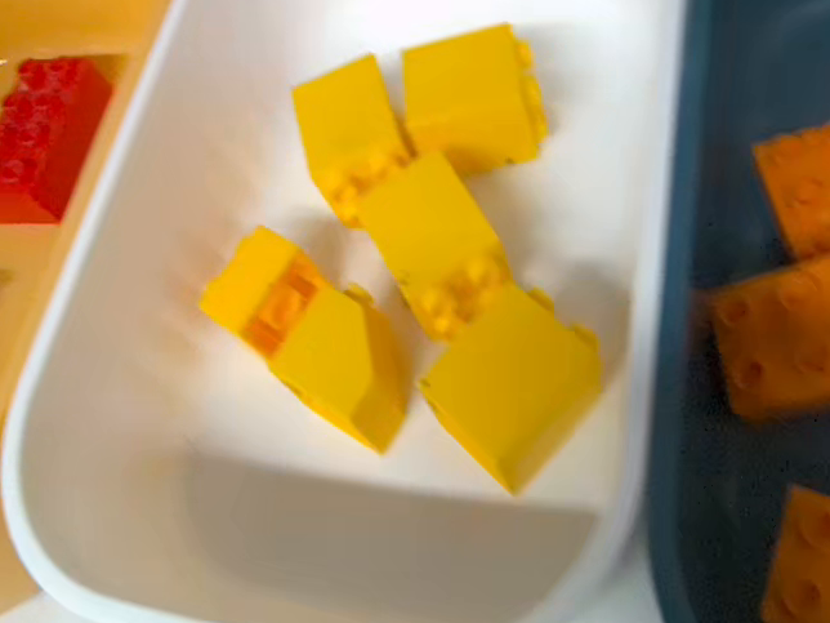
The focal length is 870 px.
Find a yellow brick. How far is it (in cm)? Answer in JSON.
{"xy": [507, 385], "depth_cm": 23.2}
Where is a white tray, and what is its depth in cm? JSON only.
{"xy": [197, 514], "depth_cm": 27.1}
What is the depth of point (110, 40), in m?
0.38
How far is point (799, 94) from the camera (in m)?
0.28
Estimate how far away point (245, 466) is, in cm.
27.4
